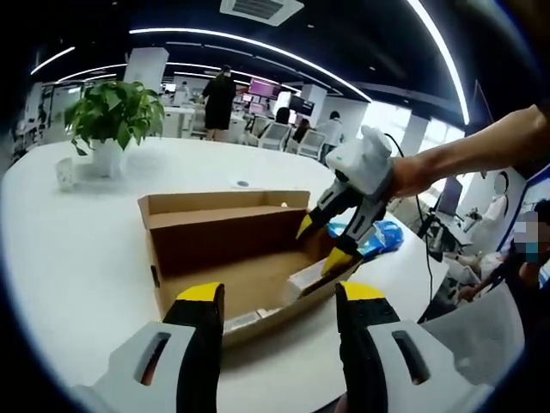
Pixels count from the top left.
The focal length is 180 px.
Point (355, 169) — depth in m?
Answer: about 0.2 metres
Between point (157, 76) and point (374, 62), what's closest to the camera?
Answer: point (374, 62)
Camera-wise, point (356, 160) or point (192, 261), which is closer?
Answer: point (356, 160)
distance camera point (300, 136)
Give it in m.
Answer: about 3.3 metres
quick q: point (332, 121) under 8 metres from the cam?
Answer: yes
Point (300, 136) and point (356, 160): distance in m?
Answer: about 3.4 metres
